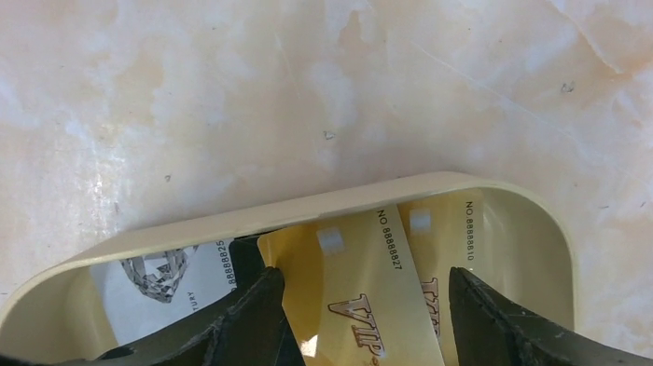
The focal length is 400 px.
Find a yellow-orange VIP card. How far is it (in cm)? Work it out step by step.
Position in the image: (354, 307)
Edges: (292, 329), (421, 290)
Size in pixels = √((421 - 292)² + (329 - 290)²) = 135 px
Actual size ≈ 5.1 cm
Depth = focal length × actual size / size in pixels = 400 × 5.1 / 135 = 15.1 cm
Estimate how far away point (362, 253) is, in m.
0.147
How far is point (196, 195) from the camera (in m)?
0.156
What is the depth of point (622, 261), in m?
0.187
